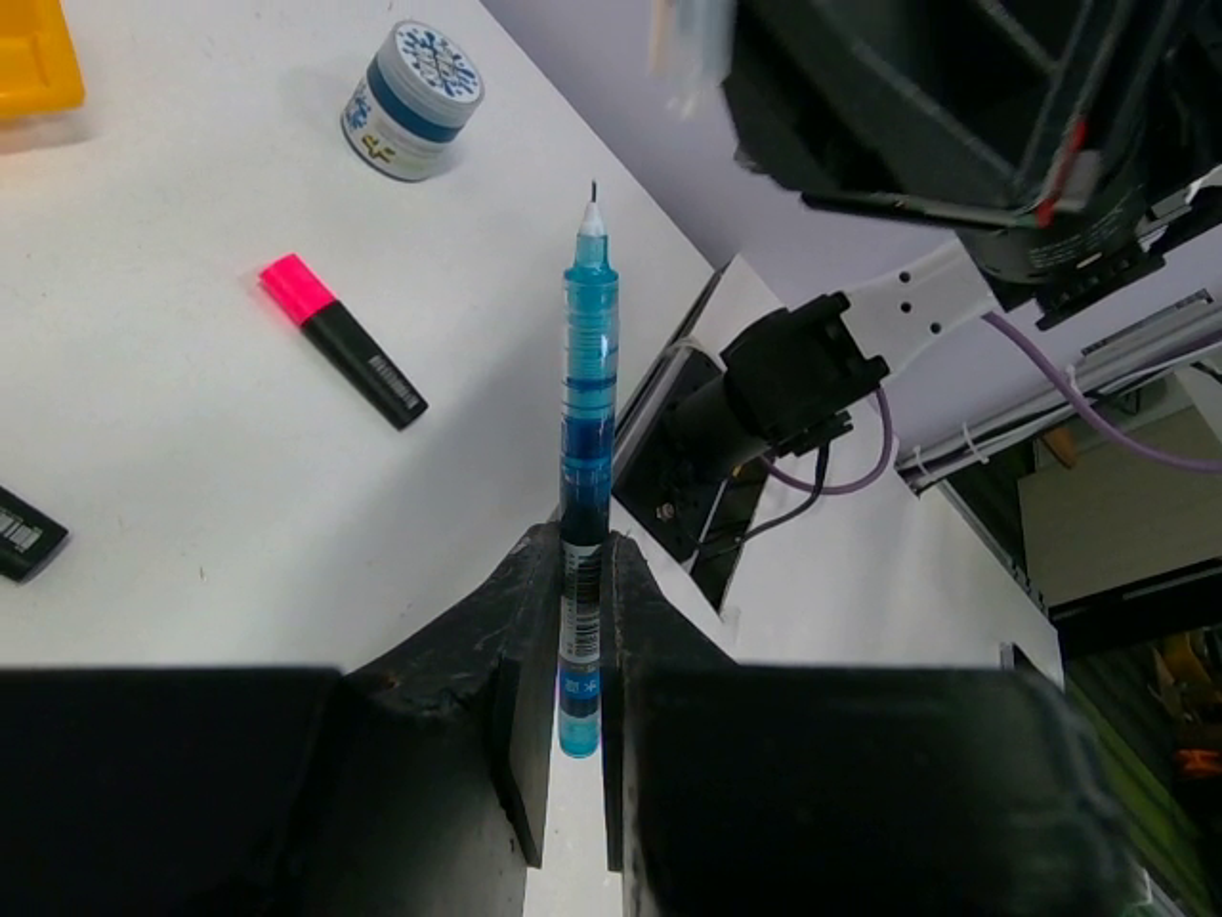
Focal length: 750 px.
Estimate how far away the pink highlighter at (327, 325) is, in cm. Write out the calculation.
True size ≈ 10.6 cm
Endpoints: (271, 262), (413, 422)
Size in pixels = √((413 − 271)² + (422 − 262)²) = 214 px
Depth = focal length × true size ÷ size in pixels = 750 × 10.6 ÷ 214 = 37.1 cm
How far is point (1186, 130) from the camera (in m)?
0.207
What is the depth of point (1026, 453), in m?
4.158
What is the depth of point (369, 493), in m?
0.371
